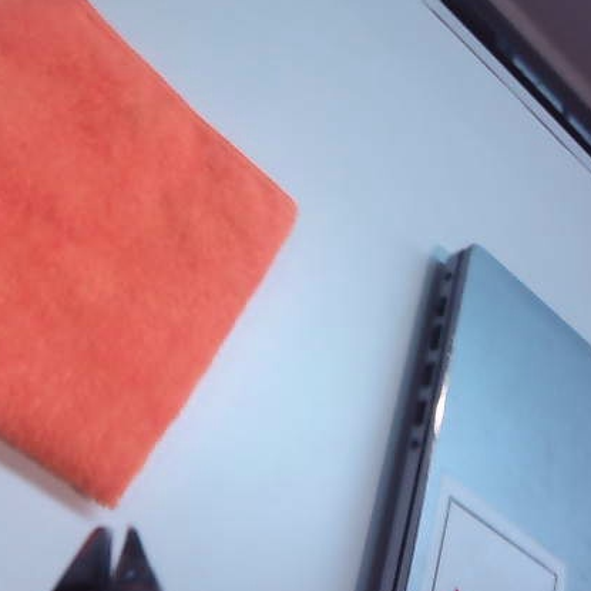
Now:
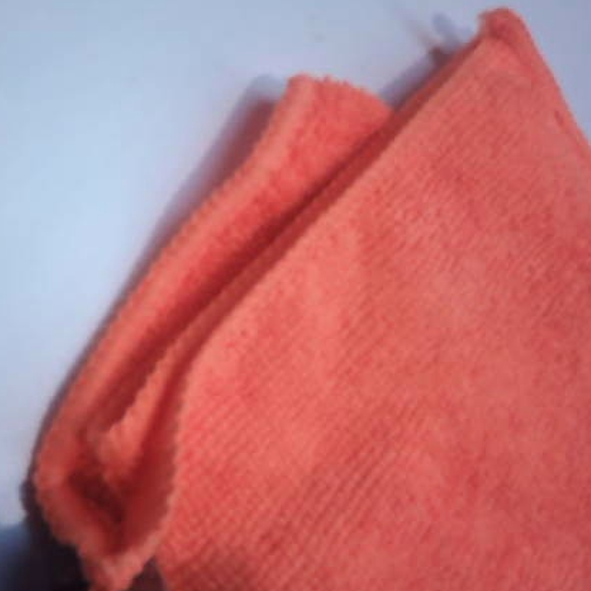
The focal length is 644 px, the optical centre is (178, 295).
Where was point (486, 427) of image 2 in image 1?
[34, 177]
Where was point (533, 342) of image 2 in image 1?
[72, 136]
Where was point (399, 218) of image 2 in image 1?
out of view
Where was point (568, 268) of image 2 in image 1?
[99, 98]
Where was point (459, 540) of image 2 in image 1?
[13, 233]
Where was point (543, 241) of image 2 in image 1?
[76, 82]
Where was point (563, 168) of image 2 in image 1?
[89, 43]
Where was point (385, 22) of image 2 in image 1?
out of view
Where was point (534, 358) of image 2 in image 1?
[73, 145]
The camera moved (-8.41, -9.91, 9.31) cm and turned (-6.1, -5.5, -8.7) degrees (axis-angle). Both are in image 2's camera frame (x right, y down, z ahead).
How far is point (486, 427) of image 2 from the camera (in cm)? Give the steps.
In image 1: (34, 177)
Lens distortion: small
Without the rotation = (34, 177) rotated by (6.1, 5.5, 8.7) degrees = (119, 91)
Parallax in x = 119 - 486 = -367 px
Pixels from centre = 119 - 178 = -59 px
Depth = (focal length × move right - pixels from centre × move ahead) / parallax = (644 × (-8.41) - (-59) × 9.31) / (-367) = (-5416.04 - (-549.29)) / (-367) = -4866.75 / (-367) = 13.3 cm
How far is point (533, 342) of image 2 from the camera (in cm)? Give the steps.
In image 1: (72, 136)
Lens distortion: small
Without the rotation = (72, 136) rotated by (6.1, 5.5, 8.7) degrees = (163, 53)
Parallax in x = 163 - 533 = -370 px
Pixels from centre = 163 - 178 = -15 px
Depth = (focal length × move right - pixels from centre × move ahead) / parallax = (644 × (-8.41) - (-15) × 9.31) / (-370) = (-5416.04 - (-139.65)) / (-370) = -5276.39 / (-370) = 14.3 cm
